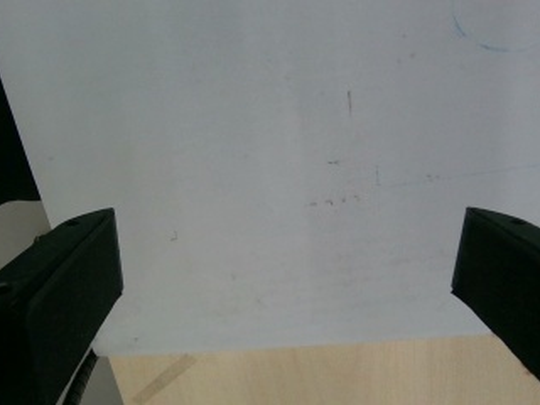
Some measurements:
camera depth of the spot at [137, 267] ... 28.0 cm
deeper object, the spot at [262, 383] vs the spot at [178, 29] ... The spot at [262, 383]
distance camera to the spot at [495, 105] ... 23.0 cm
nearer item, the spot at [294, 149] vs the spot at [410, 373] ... The spot at [294, 149]
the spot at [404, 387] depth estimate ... 31.0 cm
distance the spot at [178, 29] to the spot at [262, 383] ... 29.0 cm
